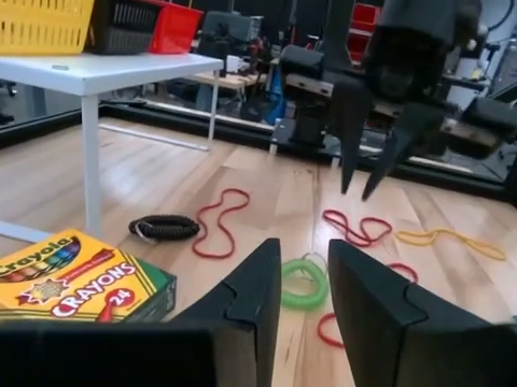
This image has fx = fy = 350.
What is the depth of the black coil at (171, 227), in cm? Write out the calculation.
Actual size ≈ 6.0 cm
Edges: (128, 227), (198, 227)
Apparent size = 198 - 128 = 70 px
Distance from the camera = focal length · actual size / apparent size = 350 · 6.0 / 70 = 30.0 cm
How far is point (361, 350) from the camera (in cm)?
7.8
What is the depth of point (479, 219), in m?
0.494
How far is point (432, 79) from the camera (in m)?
0.258
